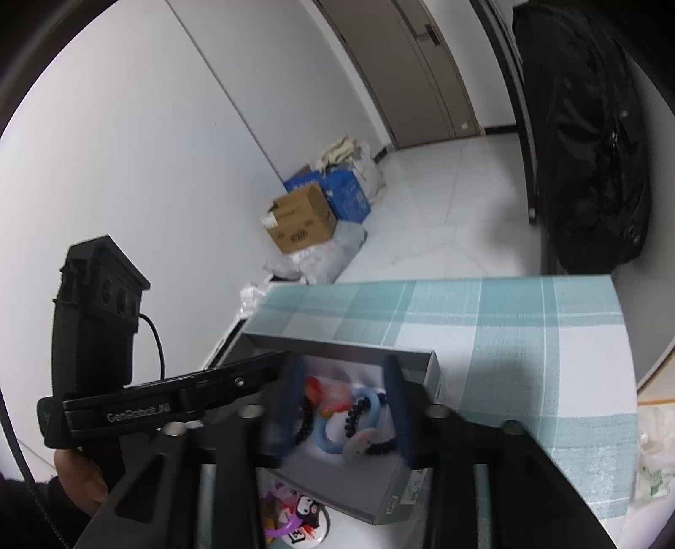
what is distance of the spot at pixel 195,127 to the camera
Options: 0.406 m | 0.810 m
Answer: 0.810 m
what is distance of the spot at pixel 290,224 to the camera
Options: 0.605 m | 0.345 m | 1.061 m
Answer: 1.061 m
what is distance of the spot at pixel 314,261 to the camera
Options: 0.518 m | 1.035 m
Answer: 1.035 m
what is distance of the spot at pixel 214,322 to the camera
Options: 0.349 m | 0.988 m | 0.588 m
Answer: 0.988 m
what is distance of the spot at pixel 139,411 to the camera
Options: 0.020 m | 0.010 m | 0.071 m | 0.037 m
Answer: 0.071 m
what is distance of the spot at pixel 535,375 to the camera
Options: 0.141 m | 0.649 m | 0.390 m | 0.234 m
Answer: 0.141 m
